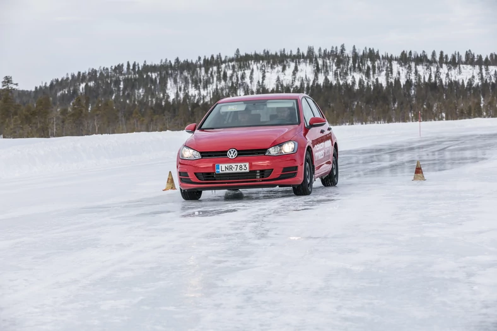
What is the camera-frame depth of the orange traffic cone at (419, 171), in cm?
1330.5
